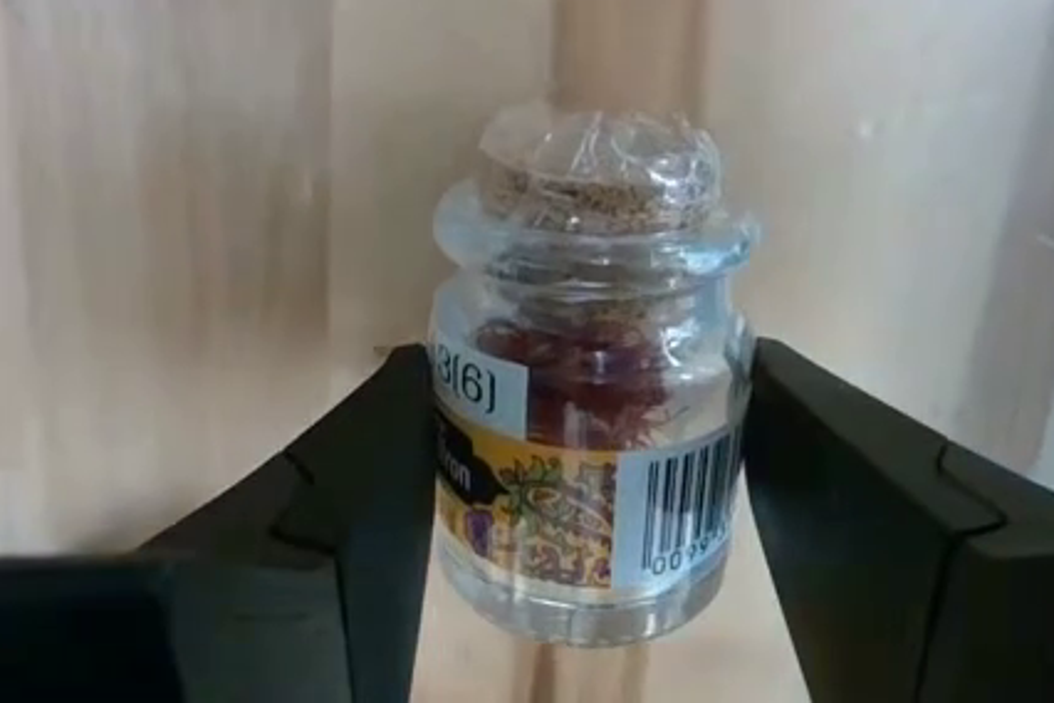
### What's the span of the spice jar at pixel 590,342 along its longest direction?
6.1 centimetres

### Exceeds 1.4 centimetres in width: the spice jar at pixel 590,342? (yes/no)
yes

